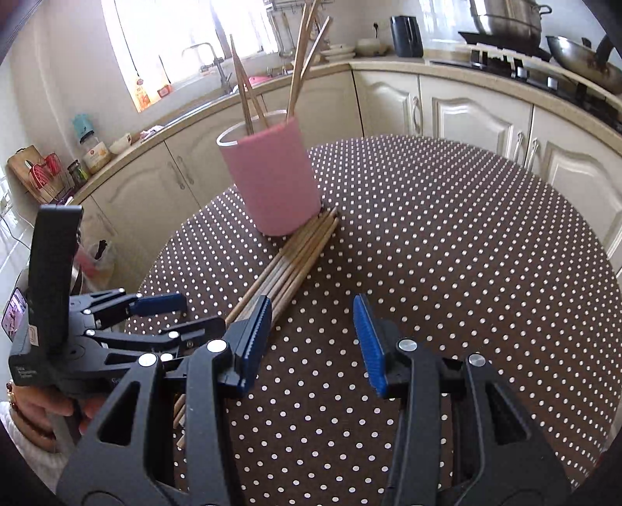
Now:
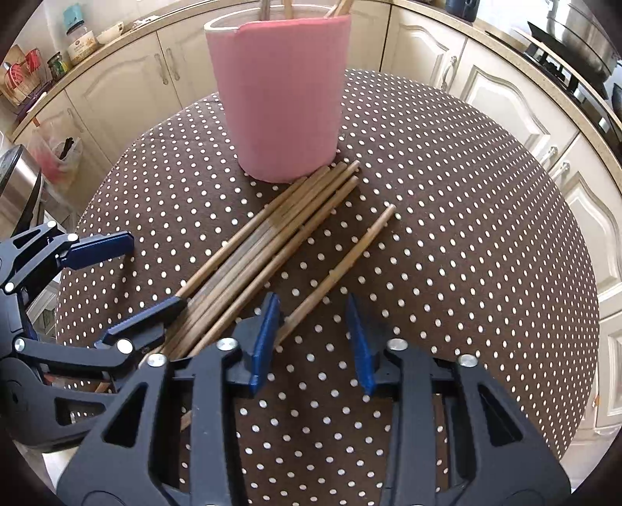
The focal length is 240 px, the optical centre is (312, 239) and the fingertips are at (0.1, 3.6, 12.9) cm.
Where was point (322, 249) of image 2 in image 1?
[329, 271]
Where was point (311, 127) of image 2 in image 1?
[294, 191]
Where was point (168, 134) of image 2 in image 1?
[202, 220]
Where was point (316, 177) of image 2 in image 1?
[309, 224]
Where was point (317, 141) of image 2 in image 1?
[302, 201]
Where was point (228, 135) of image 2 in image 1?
[247, 213]
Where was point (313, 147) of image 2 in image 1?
[300, 204]
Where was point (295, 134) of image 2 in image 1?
[286, 198]
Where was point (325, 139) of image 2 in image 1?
[307, 197]
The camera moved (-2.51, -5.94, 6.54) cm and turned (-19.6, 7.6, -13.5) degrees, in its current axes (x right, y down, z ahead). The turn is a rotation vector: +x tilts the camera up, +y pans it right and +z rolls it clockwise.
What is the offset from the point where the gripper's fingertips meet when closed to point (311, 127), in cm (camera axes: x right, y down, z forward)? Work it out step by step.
In image 1: (294, 191)
Lens distortion: too large to triangulate
Estimated depth ≈ 12.7 cm
Right of the camera ≈ -0.1 cm
Down from the camera ≈ -6.4 cm
From the fingertips = (right, down, depth) - fingertips = (-0.1, -6.4, 12.7) - (0.1, 3.6, 12.9) = (-0.2, -10.0, -0.2) cm
Would closing now pinch that exact spot? no
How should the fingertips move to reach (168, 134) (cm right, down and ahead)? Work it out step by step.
In image 1: (202, 220)
Lens distortion: too large to triangulate
Estimated depth ≈ 20.2 cm
Right of the camera ≈ -15.3 cm
Down from the camera ≈ -11.1 cm
From the fingertips = (right, down, depth) - fingertips = (-15.3, -11.1, 20.2) - (0.1, 3.6, 12.9) = (-15.4, -14.7, 7.3) cm
Would closing now pinch that exact spot? no
